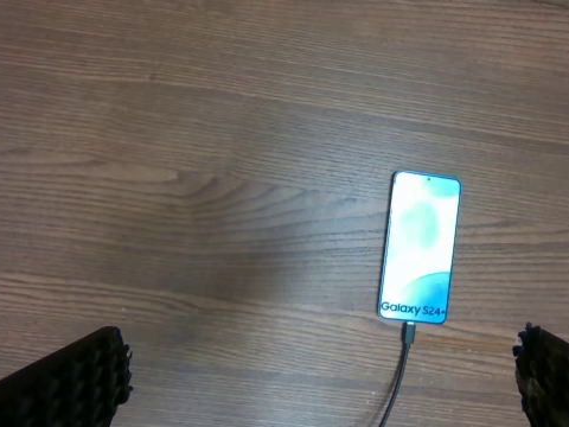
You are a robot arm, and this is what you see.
1. Give me the width of the phone, please. (Unit: m) Tell me briefly.
Probably around 0.075 m.
2. Tell me how long the phone is, end to end. (Unit: m) Tell me briefly.
Looks like 0.156 m.
